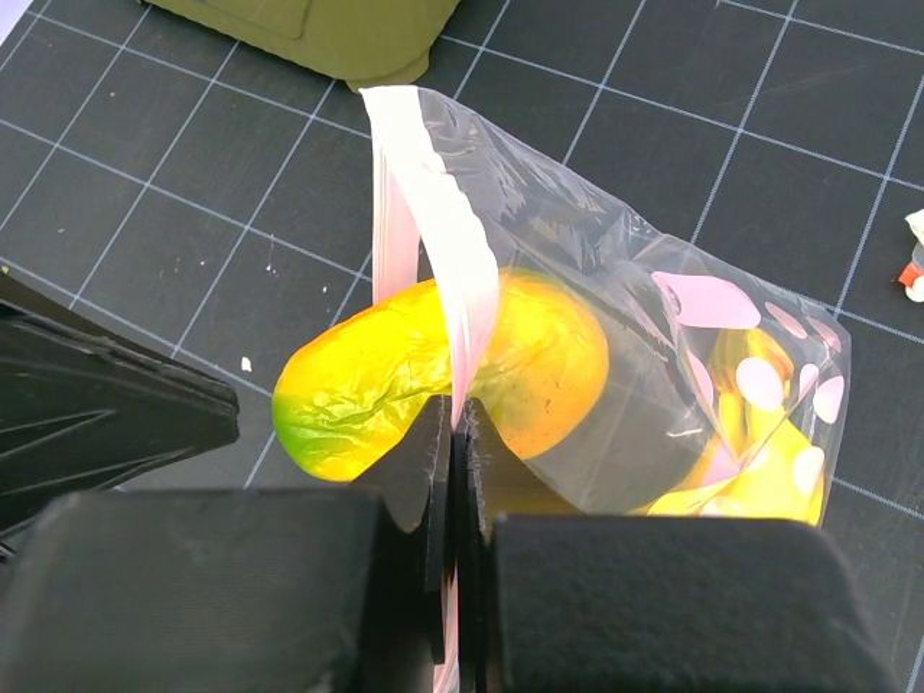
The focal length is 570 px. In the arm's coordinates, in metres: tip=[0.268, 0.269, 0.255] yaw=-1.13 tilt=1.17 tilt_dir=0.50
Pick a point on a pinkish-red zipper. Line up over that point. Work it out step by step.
Pinkish-red zipper: pixel (433, 217)
Spot straight below the gripper: (509, 475)
Offset right in the picture ≈ 0.000 m
Offset up in the picture ≈ 0.038 m
Picture right, in the arm's axes = (cos(yaw), sin(yaw)) = (cos(-1.13), sin(-1.13)) = (0.427, -0.904)
Picture up, in the arm's axes = (-sin(yaw), cos(yaw)) = (0.904, 0.427)
Move = offset right × picture right + offset up × picture up = 0.000 × (0.427, -0.904) + 0.038 × (0.904, 0.427) = (0.034, 0.016) m
Target = tip + move = (0.268, 0.269) + (0.034, 0.016) = (0.302, 0.285) m
Length of the move = √(0.034² + 0.016²) = 0.038 m
Lined up to begin with (within 0.02 m)? 0.038 ≥ 0.02, so no
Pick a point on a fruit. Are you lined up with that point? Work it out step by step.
Fruit: pixel (419, 378)
Spot straight below the gripper: (509, 475)
Offset right in the picture ≈ -0.011 m
Offset up in the picture ≈ 0.010 m
Picture right, in the arm's axes = (cos(yaw), sin(yaw)) = (cos(-1.13), sin(-1.13)) = (0.427, -0.904)
Picture up, in the arm's axes = (-sin(yaw), cos(yaw)) = (0.904, 0.427)
Move = offset right × picture right + offset up × picture up = -0.011 × (0.427, -0.904) + 0.010 × (0.904, 0.427) = (0.004, 0.014) m
Target = tip + move = (0.268, 0.269) + (0.004, 0.014) = (0.272, 0.283) m
Length of the move = √(0.004² + 0.014²) = 0.015 m
Lined up (within 0.02 m)? 0.015 < 0.02, so yes
